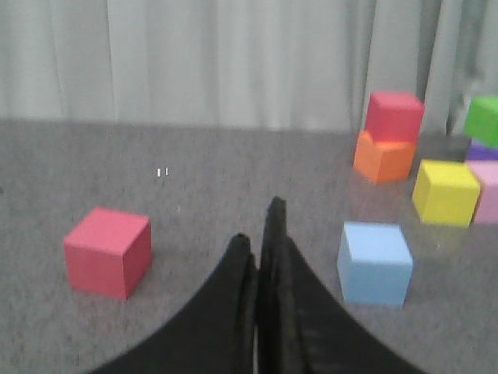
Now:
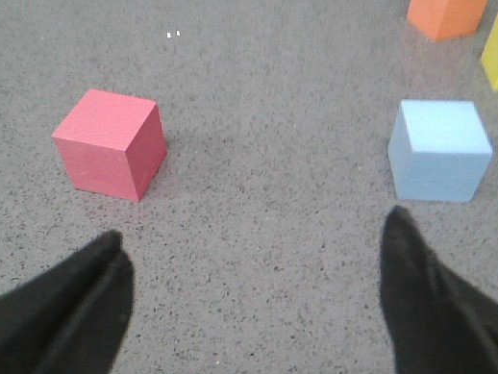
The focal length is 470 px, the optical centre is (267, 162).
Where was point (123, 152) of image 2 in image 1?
[120, 256]
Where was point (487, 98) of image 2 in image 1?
[417, 228]
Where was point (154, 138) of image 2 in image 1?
[145, 248]
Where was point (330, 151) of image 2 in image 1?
hidden
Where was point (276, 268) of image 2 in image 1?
hidden
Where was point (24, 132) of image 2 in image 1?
[30, 243]
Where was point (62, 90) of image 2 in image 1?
[65, 212]
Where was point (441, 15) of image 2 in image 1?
[378, 164]
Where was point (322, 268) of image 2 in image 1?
hidden
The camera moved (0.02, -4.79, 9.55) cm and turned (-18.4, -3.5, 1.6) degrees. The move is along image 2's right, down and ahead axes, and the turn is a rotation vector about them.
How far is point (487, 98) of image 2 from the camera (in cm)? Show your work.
In image 1: (417, 228)
Lens distortion: small
Without the rotation = (417, 228) rotated by (18.4, 3.5, -1.6) degrees = (451, 71)
Shift in x = 451 − 487 = -36 px
Pixels from centre = 451 − 267 = 184 px
Depth = (focal length × move right − pixels from centre × move ahead) ÷ shift = (470 × 0.02 − 184 × 9.55) ÷ (-36) = (9.4 − 1757.2) ÷ (-36) = -1747.8 ÷ (-36) = 48.5 cm
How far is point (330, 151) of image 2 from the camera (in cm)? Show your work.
In image 1: hidden, so can't triangulate
Estimated depth ≈ 43.3 cm
